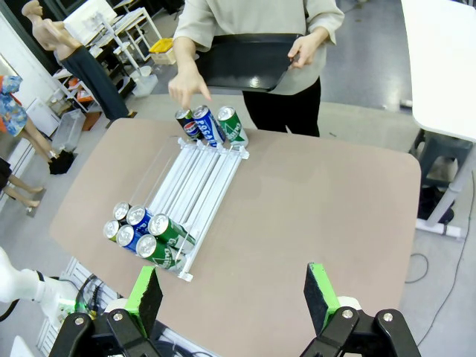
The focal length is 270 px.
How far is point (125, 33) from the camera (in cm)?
305.8
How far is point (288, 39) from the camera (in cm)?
70.5
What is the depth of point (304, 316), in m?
0.49
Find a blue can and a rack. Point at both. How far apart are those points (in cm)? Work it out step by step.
Blue can: pixel (137, 217), depth ≈ 57.6 cm
Rack: pixel (194, 178), depth ≈ 76.3 cm
Gap across the image ≈ 13.5 cm
Depth gap = 76.3 - 57.6 = 18.7 cm
Straight-line distance = sqrt(gap across the image^2 + depth gap^2) = sqrt(13.5^2 + 18.7^2) = 23.1 cm
